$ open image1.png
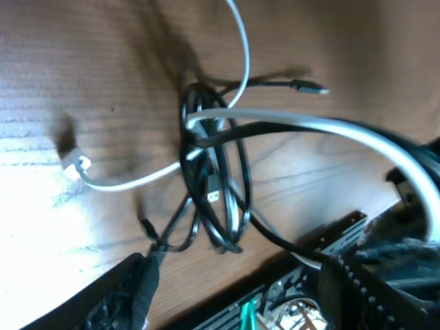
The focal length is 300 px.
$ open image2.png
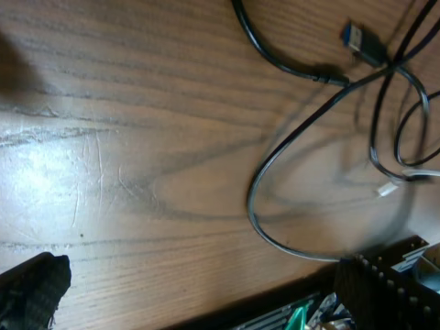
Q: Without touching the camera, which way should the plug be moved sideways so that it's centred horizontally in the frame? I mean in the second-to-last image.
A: Right
